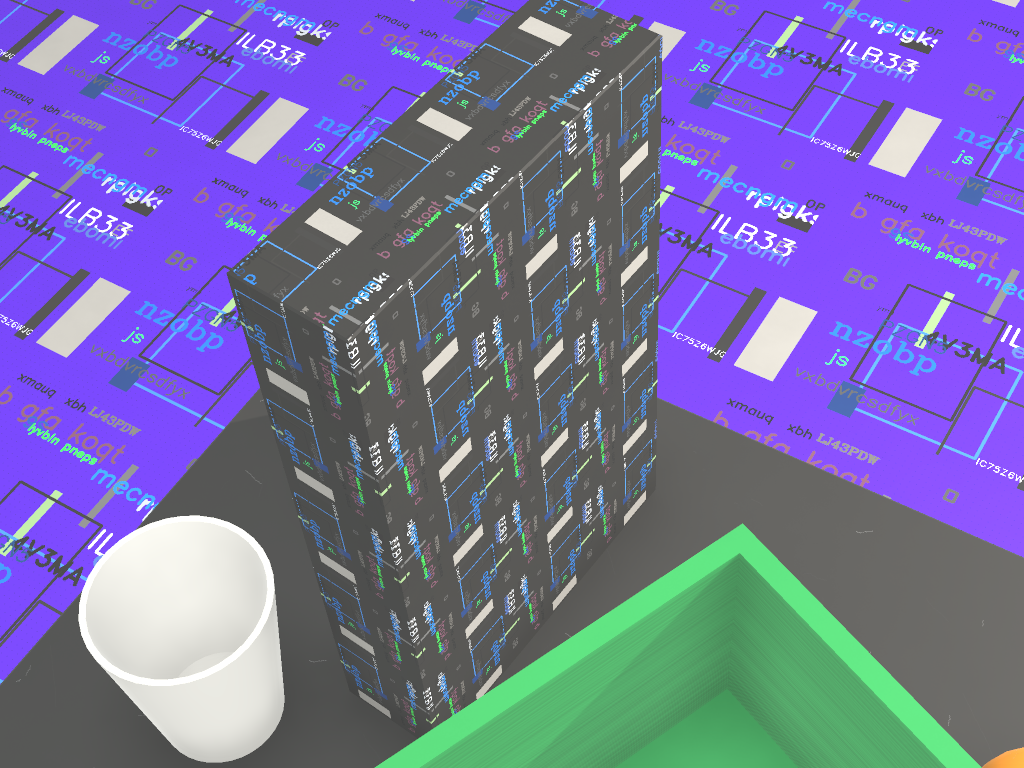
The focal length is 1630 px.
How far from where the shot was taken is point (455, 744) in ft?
2.030

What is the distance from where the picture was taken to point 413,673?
0.692m

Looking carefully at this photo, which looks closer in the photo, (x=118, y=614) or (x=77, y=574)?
(x=118, y=614)

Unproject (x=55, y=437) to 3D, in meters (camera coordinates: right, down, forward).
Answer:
(-0.559, 0.065, 1.998)

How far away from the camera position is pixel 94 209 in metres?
2.239

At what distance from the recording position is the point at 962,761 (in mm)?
601

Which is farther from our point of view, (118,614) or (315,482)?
(118,614)

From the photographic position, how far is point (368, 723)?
758 millimetres

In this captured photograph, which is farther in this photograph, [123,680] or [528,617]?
[528,617]

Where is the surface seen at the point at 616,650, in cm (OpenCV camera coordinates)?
(4.2, 10.6, 65.2)

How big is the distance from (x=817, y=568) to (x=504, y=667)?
16.1cm

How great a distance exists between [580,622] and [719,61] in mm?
1690

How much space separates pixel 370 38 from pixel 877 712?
194.3 cm

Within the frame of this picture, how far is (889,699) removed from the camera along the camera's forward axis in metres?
0.618

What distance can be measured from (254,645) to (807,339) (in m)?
1.433

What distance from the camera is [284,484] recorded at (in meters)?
0.845

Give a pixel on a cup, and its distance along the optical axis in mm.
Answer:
(188, 626), 762 mm

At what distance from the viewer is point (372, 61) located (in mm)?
2395
